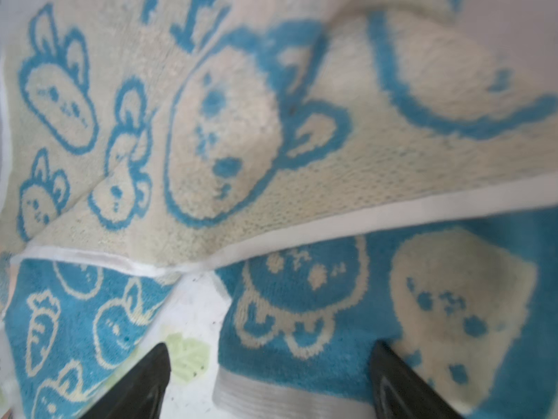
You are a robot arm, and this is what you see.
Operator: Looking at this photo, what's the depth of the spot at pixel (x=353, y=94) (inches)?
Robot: About 3.3 inches.
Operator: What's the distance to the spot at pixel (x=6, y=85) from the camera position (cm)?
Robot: 15.5 centimeters or so.
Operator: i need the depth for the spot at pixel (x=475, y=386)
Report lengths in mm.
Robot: 86 millimeters.
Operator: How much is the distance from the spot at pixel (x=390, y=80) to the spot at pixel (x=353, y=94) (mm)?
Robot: Close to 12 millimeters.
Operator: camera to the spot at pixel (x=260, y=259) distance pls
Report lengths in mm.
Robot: Roughly 97 millimeters.
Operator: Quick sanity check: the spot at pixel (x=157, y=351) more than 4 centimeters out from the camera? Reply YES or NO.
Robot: YES
